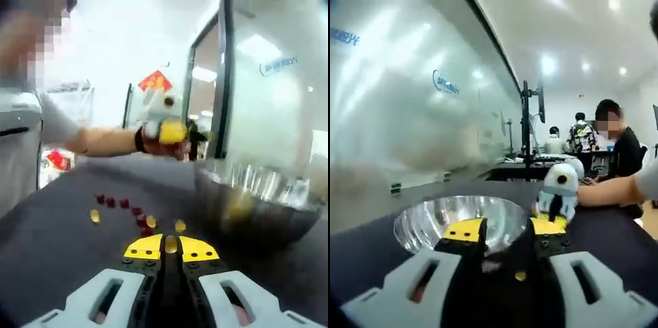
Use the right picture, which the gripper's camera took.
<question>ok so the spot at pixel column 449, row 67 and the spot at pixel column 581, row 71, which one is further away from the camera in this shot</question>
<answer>I think the spot at pixel column 581, row 71.</answer>
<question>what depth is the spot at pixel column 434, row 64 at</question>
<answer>It's about 0.549 metres away.</answer>
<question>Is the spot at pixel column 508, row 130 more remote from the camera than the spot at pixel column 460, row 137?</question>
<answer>Yes</answer>
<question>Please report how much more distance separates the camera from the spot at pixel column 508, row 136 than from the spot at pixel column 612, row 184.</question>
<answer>Around 1.963 metres deeper.</answer>
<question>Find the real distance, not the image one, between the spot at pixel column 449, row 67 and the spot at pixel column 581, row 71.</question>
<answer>Somewhere around 2.880 metres.</answer>
